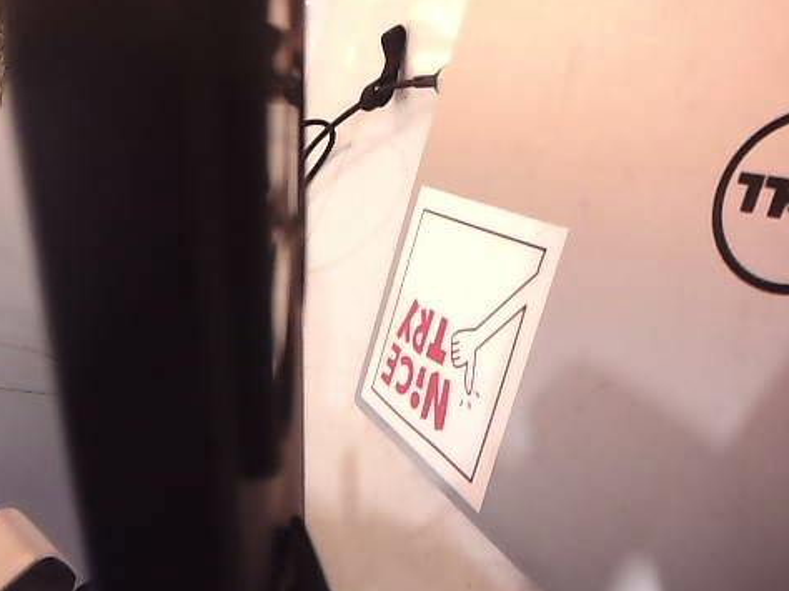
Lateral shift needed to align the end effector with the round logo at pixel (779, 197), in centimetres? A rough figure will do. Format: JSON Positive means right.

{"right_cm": 10}

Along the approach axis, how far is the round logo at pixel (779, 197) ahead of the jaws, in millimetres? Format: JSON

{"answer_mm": 83}

